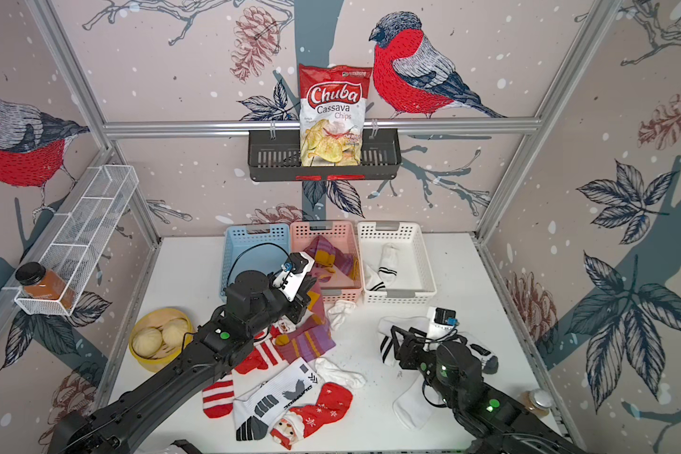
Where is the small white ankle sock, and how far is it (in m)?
(326, 371), 0.889 m
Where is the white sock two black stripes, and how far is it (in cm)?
(388, 269), 110.3 cm
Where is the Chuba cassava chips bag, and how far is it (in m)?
(334, 99), 0.863 m
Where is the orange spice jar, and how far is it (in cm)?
(37, 283), 60.5 cm
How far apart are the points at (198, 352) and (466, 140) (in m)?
0.958
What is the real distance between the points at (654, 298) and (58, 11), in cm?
137.6
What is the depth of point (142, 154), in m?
1.035
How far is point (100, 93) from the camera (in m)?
0.899
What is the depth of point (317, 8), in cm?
77.9
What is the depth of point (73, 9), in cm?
75.2
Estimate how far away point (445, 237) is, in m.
1.213
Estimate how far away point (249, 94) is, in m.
0.913
